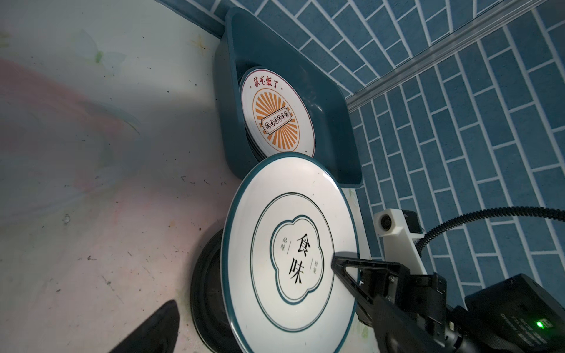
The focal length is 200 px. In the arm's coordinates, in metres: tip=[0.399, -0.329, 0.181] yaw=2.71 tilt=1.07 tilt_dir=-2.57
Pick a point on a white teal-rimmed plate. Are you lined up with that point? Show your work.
White teal-rimmed plate: pixel (289, 222)
Where the gripper would land if lowered straight down: (159, 291)
Offset right in the picture: about 0.074 m
Offset up in the picture: about 0.059 m
Picture right, in the arm's axes = (cos(yaw), sin(yaw)) = (cos(2.71), sin(2.71)) = (-0.908, 0.418)
Picture up, in the arm's axes = (-sin(yaw), cos(yaw)) = (-0.418, -0.908)
Move = offset right * picture right + offset up * picture up = 0.074 * (-0.908, 0.418) + 0.059 * (-0.418, -0.908) = (-0.092, -0.023) m
Goal = tip + move = (0.399, -0.329) + (-0.092, -0.023) = (0.307, -0.352) m
Distance to move = sqrt((-0.092)^2 + (-0.023)^2) = 0.095 m
Lined up (within 0.02 m)? 0.095 >= 0.02, so no
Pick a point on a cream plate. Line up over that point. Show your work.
Cream plate: pixel (275, 113)
Where the gripper would land if lowered straight down: (159, 291)
Offset right in the picture: about 0.128 m
Offset up in the picture: about 0.266 m
Picture right, in the arm's axes = (cos(yaw), sin(yaw)) = (cos(2.71), sin(2.71)) = (-0.908, 0.418)
Picture up, in the arm's axes = (-sin(yaw), cos(yaw)) = (-0.418, -0.908)
Move = offset right * picture right + offset up * picture up = 0.128 * (-0.908, 0.418) + 0.266 * (-0.418, -0.908) = (-0.227, -0.188) m
Goal = tip + move = (0.399, -0.329) + (-0.227, -0.188) = (0.172, -0.517) m
Distance to move = sqrt((-0.227)^2 + (-0.188)^2) = 0.295 m
Lined up before moving (within 0.02 m)? 0.295 >= 0.02, so no
